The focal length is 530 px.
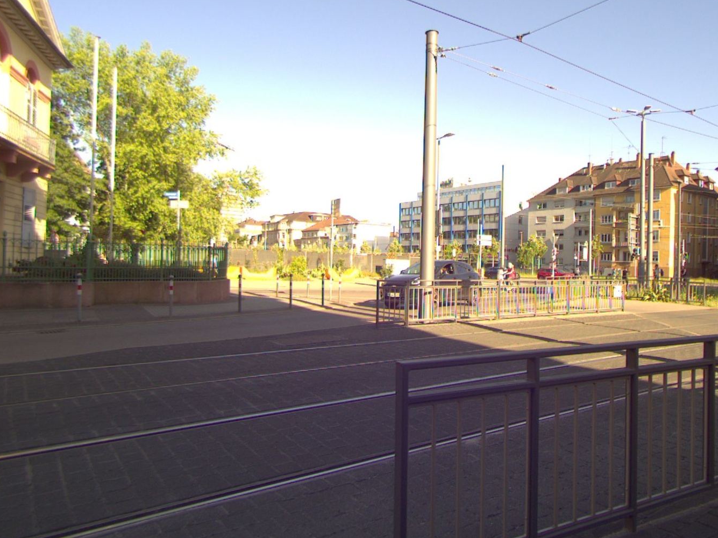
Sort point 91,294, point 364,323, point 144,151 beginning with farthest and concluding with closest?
point 144,151 > point 91,294 > point 364,323

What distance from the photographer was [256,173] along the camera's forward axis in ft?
195

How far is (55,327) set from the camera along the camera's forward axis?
35.2 ft

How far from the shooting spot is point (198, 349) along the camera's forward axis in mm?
7868

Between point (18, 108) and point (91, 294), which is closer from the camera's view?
point (91, 294)

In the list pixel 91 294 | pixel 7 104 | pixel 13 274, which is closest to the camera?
pixel 13 274

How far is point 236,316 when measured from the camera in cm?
1305

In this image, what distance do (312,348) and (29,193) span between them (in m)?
16.6

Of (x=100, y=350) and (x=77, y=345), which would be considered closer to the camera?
(x=100, y=350)

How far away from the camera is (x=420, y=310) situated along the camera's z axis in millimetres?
11813

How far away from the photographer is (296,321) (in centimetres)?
1218

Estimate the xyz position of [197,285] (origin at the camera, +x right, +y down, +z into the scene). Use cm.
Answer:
(-497, 47, 1672)

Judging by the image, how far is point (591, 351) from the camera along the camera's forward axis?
8.05m

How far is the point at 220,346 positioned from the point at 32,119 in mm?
17007

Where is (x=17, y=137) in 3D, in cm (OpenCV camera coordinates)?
(-1182, -440, 1921)

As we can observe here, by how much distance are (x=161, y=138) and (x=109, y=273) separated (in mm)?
39441

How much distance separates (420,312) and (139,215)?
162 ft

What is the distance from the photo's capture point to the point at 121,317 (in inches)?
487

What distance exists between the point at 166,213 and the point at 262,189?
10.3 meters

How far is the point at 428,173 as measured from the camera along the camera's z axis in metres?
11.9

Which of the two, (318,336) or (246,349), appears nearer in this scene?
(246,349)

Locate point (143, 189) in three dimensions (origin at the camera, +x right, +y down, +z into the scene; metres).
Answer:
(-20.03, -7.18, 50.87)

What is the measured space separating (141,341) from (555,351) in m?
6.74
